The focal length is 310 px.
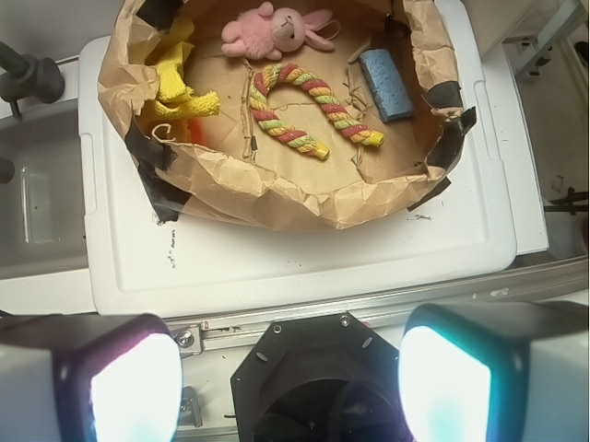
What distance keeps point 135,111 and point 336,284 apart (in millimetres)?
214

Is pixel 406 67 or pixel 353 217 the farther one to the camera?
pixel 406 67

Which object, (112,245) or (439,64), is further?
(112,245)

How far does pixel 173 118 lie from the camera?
21.4 cm

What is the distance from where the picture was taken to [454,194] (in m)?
0.286

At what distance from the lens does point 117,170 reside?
0.974 ft

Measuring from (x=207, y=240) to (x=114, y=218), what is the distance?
0.097 m

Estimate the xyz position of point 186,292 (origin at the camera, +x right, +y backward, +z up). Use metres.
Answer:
(-0.088, -0.285, -0.063)

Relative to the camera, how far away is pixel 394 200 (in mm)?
180

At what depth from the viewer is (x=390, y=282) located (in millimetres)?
282

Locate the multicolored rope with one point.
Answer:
[336,114]

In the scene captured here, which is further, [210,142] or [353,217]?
[210,142]

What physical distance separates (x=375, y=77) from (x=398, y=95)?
27 millimetres

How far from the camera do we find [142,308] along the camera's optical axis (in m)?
0.286

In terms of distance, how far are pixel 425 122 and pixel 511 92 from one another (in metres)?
0.116

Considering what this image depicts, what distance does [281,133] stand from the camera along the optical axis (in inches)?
11.32

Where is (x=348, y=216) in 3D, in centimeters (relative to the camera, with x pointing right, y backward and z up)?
(4.0, -17.9, 0.5)

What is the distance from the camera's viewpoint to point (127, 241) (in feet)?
0.956
